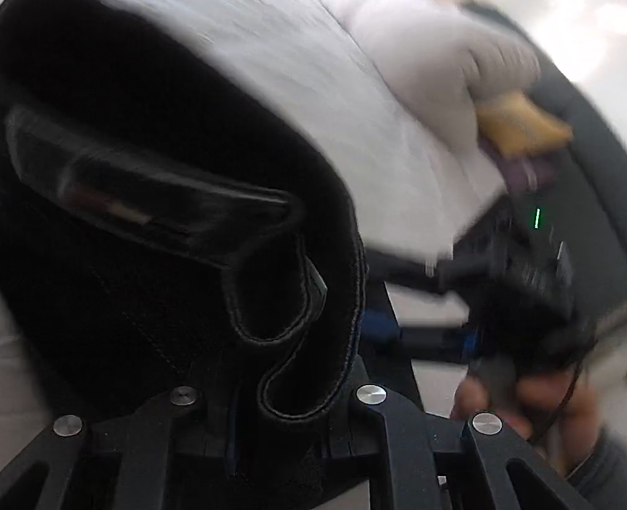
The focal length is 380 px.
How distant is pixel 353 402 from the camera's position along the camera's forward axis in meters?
0.086

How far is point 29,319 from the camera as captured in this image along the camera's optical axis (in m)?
0.169

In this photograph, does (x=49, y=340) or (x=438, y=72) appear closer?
(x=49, y=340)

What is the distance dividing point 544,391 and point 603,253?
5.314 ft

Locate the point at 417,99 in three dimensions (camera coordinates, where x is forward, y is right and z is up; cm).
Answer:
(109.9, 33.1, 47.4)

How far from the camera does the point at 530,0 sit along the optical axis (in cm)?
179.3

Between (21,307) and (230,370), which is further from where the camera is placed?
(21,307)

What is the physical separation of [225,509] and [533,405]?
0.219 metres

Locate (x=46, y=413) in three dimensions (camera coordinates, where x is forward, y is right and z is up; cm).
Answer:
(15.8, -14.1, -9.0)

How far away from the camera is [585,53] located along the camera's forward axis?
1.545m

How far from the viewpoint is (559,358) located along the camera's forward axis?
0.732ft

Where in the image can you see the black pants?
(165, 222)

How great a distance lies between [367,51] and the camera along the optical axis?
1.157 metres

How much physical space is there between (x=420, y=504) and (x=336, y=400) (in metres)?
0.036

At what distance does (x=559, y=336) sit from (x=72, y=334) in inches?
12.10

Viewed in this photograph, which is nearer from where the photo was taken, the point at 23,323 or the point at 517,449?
the point at 517,449

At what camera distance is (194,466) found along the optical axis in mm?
70

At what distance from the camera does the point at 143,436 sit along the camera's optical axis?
68 millimetres
